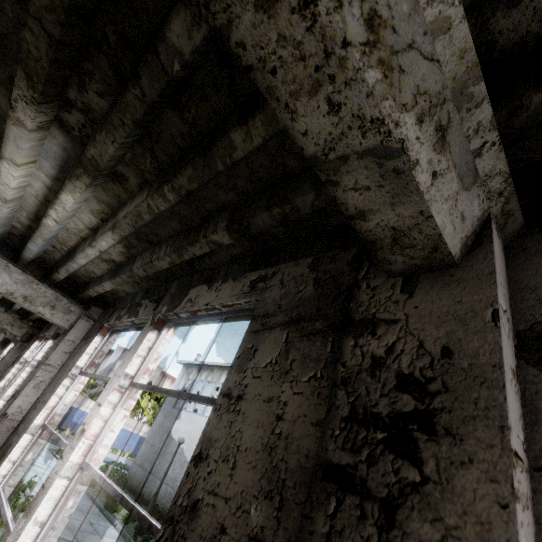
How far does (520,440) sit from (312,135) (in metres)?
1.08

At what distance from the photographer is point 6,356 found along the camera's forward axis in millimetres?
8771

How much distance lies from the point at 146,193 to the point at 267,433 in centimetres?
203

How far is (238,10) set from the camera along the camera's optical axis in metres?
0.77

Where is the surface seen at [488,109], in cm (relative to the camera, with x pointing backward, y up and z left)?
(-106, 55, -74)

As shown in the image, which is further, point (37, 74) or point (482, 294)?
point (37, 74)

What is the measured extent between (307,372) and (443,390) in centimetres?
77

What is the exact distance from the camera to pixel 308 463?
1279 mm

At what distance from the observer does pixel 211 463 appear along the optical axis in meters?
1.60

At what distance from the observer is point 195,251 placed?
9.18ft

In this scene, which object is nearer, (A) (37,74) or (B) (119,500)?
(A) (37,74)

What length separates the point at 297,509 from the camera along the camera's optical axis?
1.18 meters

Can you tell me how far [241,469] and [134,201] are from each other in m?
2.29

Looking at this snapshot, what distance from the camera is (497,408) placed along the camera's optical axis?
82 cm

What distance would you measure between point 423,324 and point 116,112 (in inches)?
81.5

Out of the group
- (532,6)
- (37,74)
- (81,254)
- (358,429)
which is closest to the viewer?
(358,429)

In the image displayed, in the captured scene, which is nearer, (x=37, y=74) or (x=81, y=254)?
(x=37, y=74)

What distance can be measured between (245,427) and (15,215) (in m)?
4.38

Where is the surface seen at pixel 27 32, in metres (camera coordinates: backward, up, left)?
(-1.63, 1.31, 1.34)

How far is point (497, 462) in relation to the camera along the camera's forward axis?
0.75 meters

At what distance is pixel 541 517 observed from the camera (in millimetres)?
804

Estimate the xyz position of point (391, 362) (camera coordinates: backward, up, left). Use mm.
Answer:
(-1088, -333, -435)

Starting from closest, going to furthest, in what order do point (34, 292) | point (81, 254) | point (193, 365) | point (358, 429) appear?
1. point (358, 429)
2. point (81, 254)
3. point (34, 292)
4. point (193, 365)
